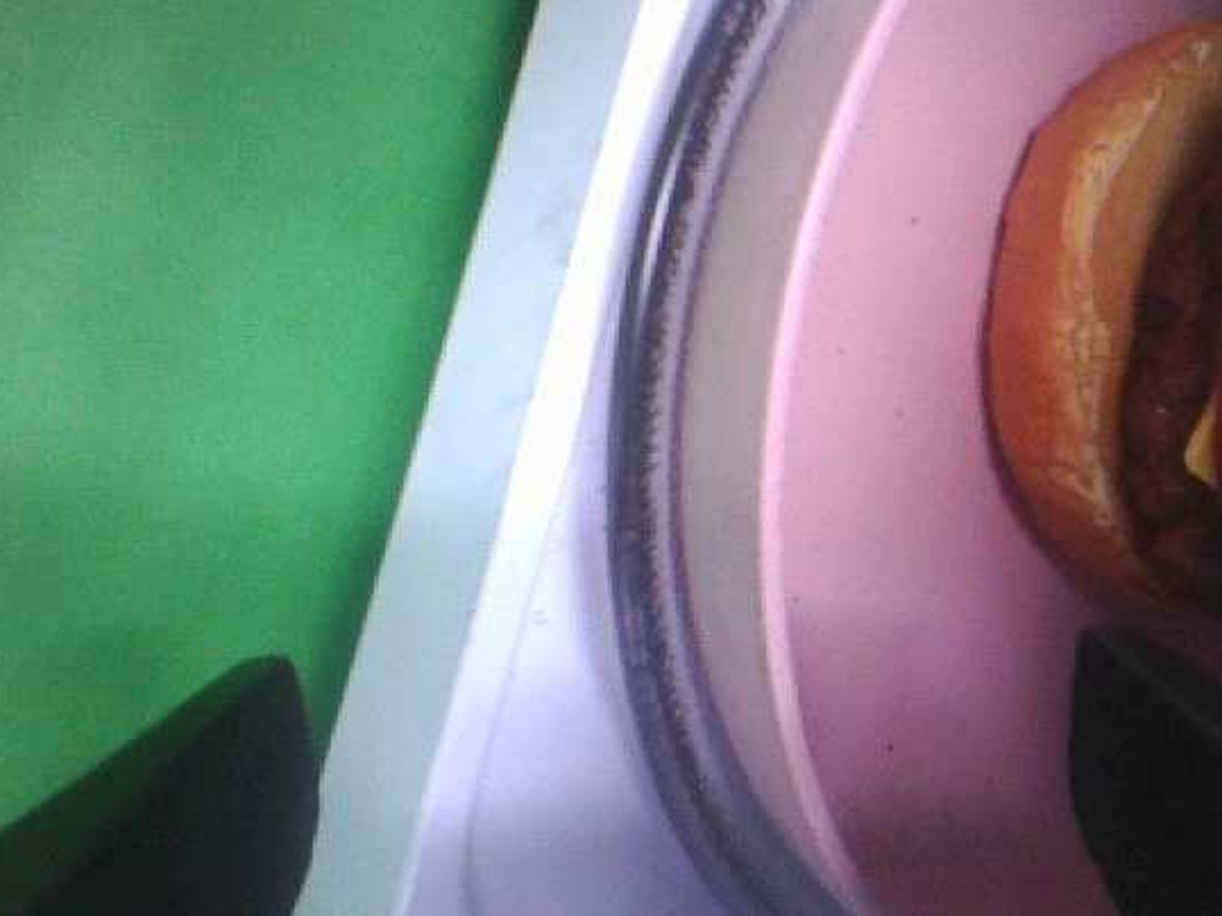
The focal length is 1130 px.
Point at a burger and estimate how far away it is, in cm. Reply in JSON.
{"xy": [1191, 343], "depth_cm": 18.4}
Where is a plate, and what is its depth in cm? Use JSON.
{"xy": [849, 620], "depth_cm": 19.1}
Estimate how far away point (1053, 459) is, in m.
0.201
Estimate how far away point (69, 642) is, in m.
0.166
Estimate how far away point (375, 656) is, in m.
0.170
